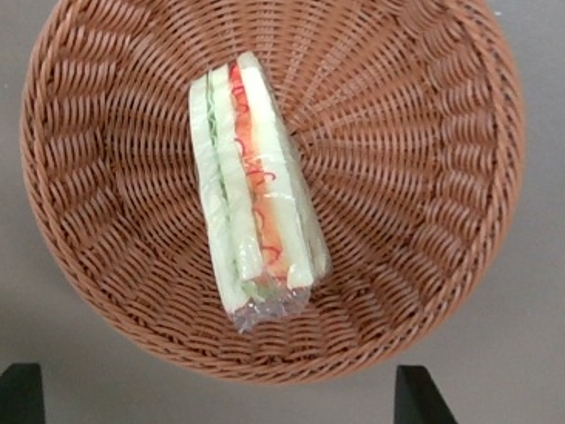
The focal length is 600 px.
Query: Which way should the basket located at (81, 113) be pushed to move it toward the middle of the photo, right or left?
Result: right
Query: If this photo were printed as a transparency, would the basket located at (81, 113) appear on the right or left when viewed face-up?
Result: left
